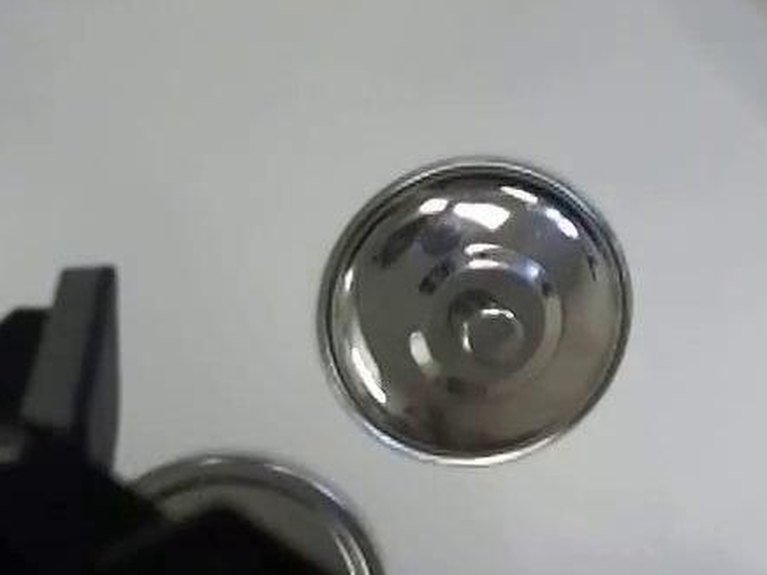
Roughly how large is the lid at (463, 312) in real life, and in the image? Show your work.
Actual span ≈ 9.4 cm
Edges: (319, 312), (628, 312)
Span in pixels = 628 - 319 = 309 px
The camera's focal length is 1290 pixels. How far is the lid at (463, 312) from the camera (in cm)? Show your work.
Depth = focal length * actual span / span in pixels = 1290 * 9.4 / 309 = 39.2 cm
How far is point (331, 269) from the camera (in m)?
0.384
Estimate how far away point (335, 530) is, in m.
0.397
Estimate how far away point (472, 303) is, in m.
0.385
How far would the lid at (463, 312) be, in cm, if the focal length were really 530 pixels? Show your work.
Depth = focal length * actual span / span in pixels = 530 * 9.4 / 309 = 16.1 cm
